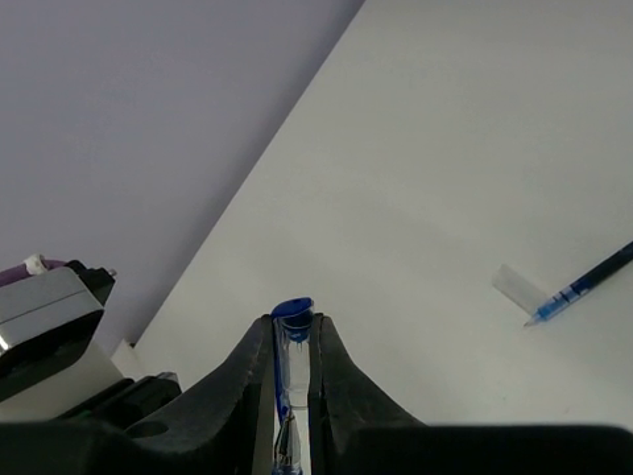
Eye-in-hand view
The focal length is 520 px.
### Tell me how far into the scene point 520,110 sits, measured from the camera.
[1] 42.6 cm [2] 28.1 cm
[1]

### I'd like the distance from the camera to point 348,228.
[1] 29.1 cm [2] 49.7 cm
[2]

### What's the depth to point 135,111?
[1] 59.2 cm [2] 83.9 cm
[1]

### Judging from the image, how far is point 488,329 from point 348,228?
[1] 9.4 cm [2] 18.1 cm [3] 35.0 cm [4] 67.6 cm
[2]

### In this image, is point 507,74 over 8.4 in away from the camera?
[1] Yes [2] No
[1]

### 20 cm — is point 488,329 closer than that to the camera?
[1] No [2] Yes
[1]

